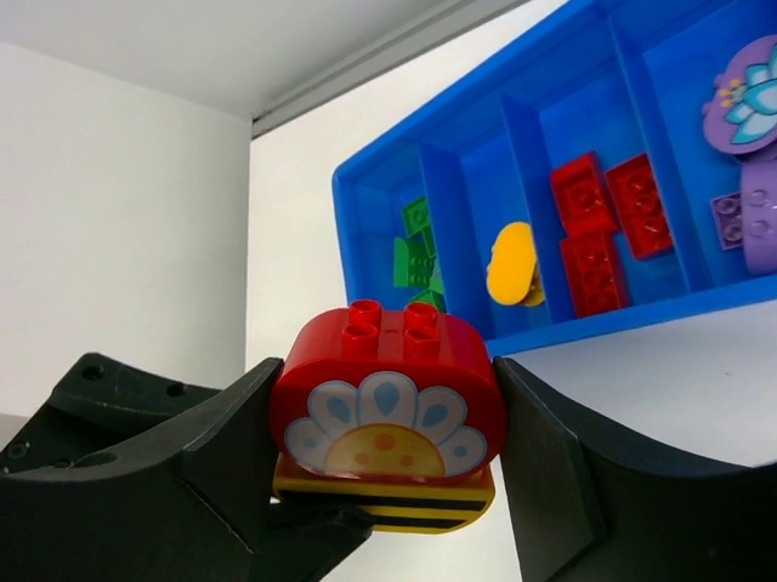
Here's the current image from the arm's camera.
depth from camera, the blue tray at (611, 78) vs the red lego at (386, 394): farther
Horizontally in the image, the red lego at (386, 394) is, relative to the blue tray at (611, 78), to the left.
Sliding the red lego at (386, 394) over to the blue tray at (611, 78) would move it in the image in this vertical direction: up.
